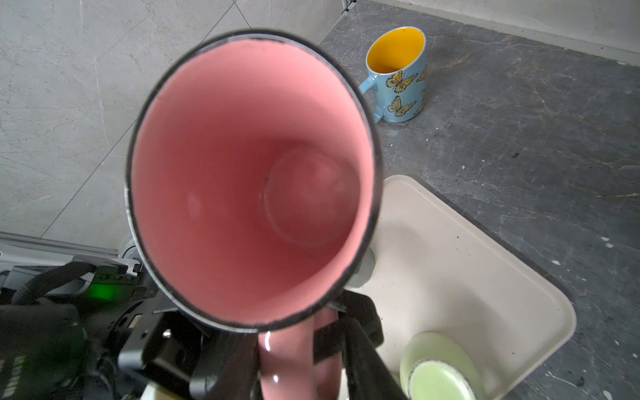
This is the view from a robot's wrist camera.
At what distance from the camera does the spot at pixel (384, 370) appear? 65 mm.
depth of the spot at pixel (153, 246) 75 mm.
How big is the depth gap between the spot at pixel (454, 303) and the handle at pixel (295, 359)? 224 mm.
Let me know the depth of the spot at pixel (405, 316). 319 mm.
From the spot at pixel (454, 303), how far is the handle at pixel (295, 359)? 312 mm.
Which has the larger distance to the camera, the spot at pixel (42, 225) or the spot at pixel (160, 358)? The spot at pixel (42, 225).
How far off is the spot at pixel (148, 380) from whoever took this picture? 96 mm.
